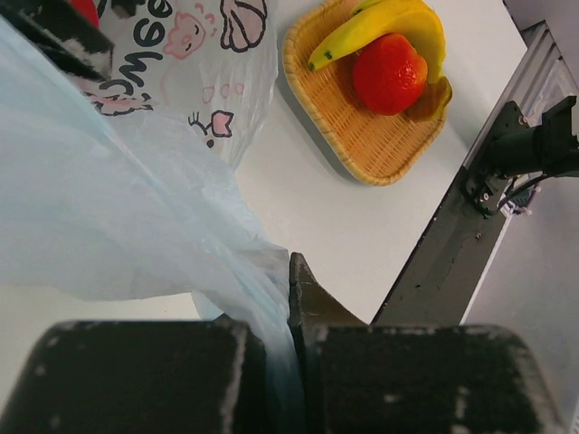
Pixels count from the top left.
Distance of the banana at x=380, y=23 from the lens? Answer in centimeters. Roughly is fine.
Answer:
32cm
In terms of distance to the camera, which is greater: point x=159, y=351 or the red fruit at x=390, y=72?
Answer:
The red fruit at x=390, y=72
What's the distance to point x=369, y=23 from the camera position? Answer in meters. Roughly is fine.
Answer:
0.32m
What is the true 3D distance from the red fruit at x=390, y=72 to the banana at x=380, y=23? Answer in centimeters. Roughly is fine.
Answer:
5cm
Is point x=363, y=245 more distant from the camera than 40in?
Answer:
No
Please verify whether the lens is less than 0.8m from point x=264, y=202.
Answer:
Yes
